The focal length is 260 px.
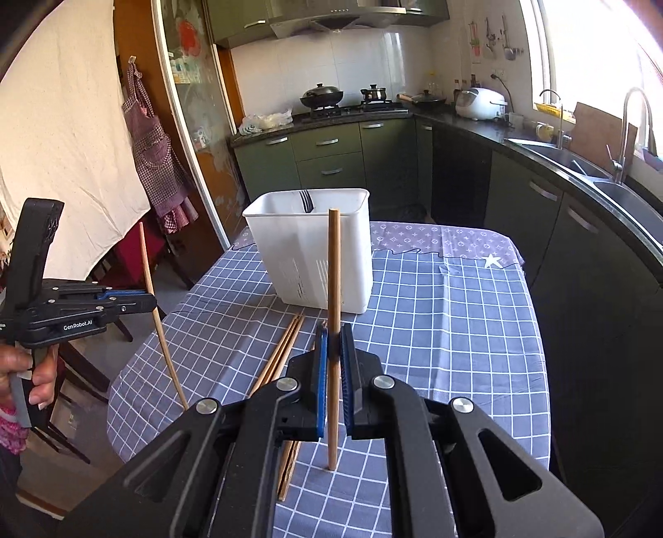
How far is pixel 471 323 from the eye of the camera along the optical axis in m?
0.30

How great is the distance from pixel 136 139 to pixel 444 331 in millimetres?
1469

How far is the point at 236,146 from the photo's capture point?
5.068 feet

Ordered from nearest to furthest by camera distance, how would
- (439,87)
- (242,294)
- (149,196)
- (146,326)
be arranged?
(242,294)
(149,196)
(146,326)
(439,87)

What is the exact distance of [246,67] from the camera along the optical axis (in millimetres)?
1541

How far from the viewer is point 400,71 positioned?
1.63 metres

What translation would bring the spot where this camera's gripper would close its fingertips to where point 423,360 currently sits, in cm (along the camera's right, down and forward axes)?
(11.1, 6.7, 14.7)

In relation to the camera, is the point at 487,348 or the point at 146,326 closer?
the point at 487,348

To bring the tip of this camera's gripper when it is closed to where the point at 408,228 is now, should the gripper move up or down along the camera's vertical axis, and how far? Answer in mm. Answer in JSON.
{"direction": "up", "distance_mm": 126}

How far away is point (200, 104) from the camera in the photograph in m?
1.12

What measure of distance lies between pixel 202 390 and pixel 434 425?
0.32 m

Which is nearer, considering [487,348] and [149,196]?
[487,348]

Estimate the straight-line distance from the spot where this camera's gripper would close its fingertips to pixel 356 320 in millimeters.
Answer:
218

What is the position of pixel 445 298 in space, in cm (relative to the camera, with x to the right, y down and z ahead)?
(16.7, 3.6, 34.0)

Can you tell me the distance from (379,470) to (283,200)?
0.34 meters

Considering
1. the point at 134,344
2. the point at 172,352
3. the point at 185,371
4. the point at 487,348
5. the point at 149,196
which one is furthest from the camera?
the point at 134,344

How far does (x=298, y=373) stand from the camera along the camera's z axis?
0.09 metres

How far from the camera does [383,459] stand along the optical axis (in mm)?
199

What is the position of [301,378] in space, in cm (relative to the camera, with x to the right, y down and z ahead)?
(-1.0, 3.8, 8.5)

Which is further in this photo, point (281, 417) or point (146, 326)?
point (146, 326)

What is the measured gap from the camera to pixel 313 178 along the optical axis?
176.0 cm

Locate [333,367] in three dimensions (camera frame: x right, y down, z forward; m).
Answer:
(0.002, 0.045, 0.117)

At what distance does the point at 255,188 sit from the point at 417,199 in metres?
1.26

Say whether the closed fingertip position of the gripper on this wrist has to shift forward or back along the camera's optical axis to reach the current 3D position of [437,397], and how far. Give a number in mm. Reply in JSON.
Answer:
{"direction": "forward", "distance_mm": 108}

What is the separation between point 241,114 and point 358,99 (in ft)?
3.29

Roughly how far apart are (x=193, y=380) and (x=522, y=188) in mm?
1037

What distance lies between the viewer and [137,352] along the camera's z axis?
34.6 cm
